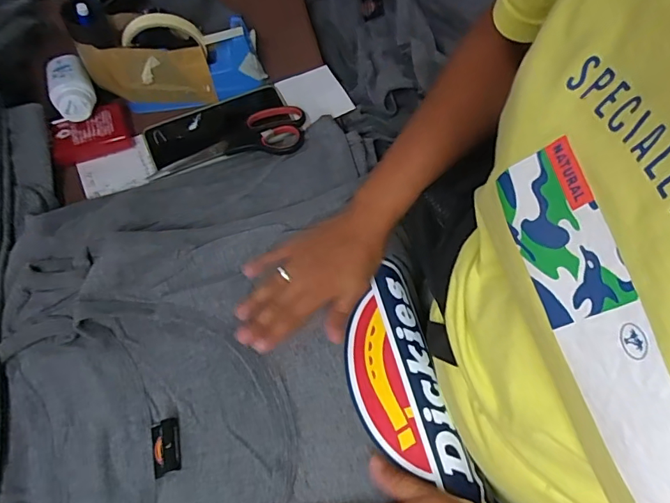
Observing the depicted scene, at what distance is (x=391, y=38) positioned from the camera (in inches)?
24.27

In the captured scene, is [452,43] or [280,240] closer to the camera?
[280,240]

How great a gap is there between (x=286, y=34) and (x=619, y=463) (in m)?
0.602

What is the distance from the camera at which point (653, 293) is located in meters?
0.167

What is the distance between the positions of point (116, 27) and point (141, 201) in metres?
0.202

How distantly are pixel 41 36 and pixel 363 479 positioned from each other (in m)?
0.641

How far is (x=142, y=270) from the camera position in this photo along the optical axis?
0.434 meters

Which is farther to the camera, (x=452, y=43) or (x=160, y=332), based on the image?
(x=452, y=43)

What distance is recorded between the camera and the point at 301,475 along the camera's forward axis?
14.97 inches

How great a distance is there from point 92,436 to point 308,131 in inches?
14.31

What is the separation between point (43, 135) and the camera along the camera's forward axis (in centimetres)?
49.4

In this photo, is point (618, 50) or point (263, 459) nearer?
point (618, 50)

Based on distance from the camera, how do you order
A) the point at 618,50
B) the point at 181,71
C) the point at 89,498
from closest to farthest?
the point at 618,50, the point at 89,498, the point at 181,71

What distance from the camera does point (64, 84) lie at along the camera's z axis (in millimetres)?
500

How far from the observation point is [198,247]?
454mm

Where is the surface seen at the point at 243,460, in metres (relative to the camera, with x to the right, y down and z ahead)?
(-0.075, 0.172, 0.381)

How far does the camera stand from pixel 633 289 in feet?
0.569

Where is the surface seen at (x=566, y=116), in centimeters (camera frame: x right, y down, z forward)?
(10.3, -6.0, 20.2)

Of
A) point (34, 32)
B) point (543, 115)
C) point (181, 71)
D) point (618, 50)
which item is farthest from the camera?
point (34, 32)

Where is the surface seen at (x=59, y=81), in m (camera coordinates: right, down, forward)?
(-0.301, -0.185, 0.503)

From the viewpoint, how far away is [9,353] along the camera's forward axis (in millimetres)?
407

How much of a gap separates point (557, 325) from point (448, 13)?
0.525 metres

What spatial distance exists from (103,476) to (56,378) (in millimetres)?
95
